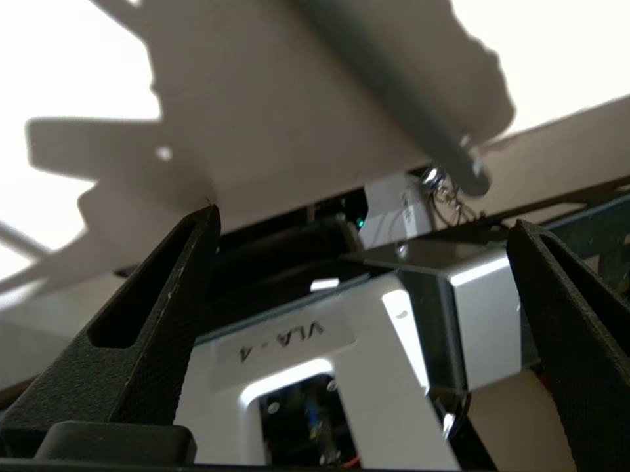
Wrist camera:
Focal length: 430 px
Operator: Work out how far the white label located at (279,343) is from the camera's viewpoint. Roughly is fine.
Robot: Estimated at 12 inches.
